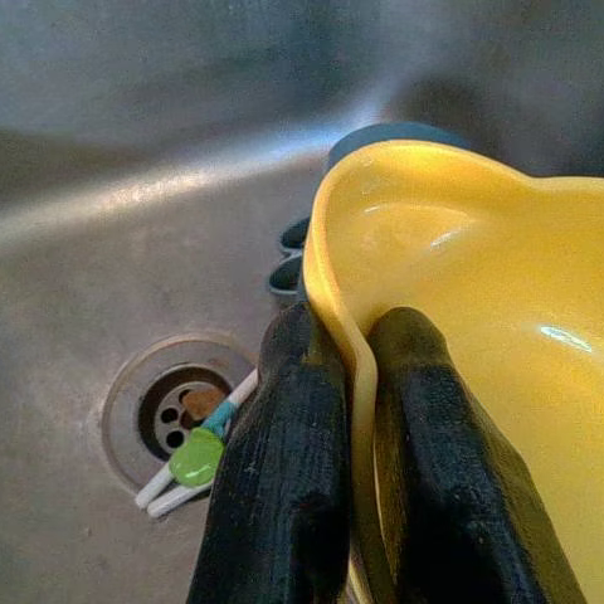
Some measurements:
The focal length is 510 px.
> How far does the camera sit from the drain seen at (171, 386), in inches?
11
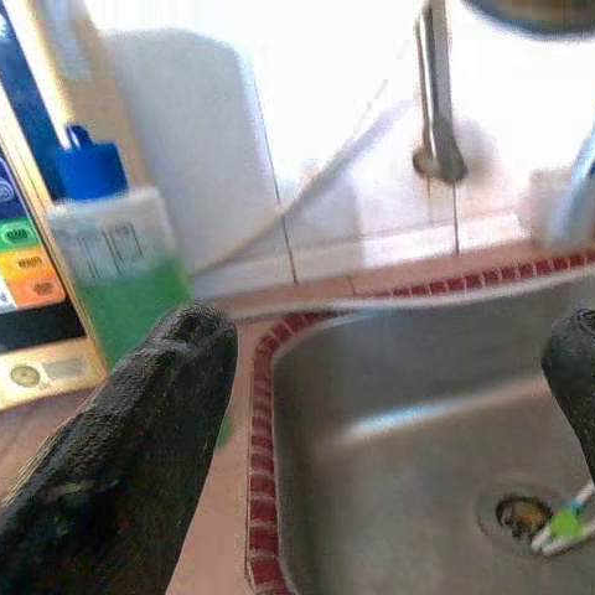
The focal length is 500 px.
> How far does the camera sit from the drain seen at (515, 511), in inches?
17
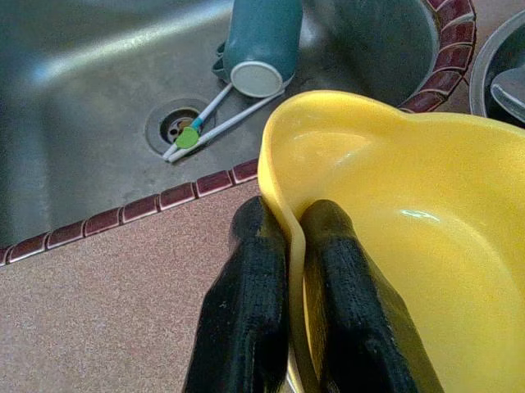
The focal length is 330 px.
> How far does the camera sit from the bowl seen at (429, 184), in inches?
5
